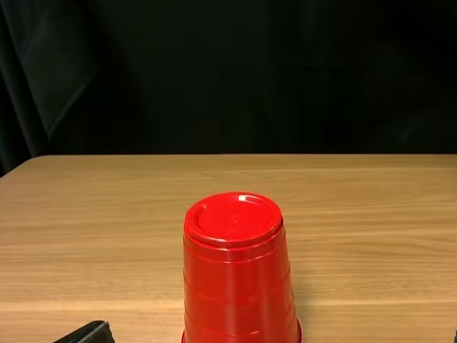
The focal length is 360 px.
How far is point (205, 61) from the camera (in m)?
0.58
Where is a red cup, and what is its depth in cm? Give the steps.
Pixel: (242, 339)
Edges: (185, 291), (291, 291)
Size in the image = 291 - 185 = 106 px
True size: about 6.9 cm
Distance = focal length * true size / size in the image = 360 * 6.9 / 106 = 23.4 cm
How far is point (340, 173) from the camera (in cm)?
55.3
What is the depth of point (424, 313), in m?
0.31
